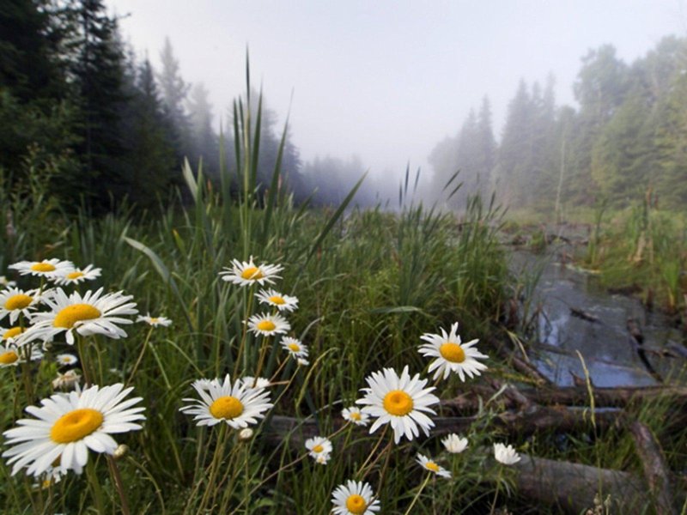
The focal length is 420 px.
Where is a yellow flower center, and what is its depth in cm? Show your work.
Pixel: (75, 425)
Endpoints: (50, 437), (101, 414)
Size in pixels = sqrt((101 - 50)^2 + (437 - 414)^2) = 56 px
True size: about 1.8 cm
Depth = focal length * true size / size in pixels = 420 * 1.8 / 56 = 13.5 cm
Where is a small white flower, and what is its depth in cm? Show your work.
Pixel: (82, 316)
Endpoints: (20, 336), (135, 307)
Size in pixels = sqrt((135 - 20)^2 + (336 - 307)^2) = 119 px
True size: about 4.9 cm
Depth = focal length * true size / size in pixels = 420 * 4.9 / 119 = 17.3 cm
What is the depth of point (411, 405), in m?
0.185
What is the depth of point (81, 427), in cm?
13.0
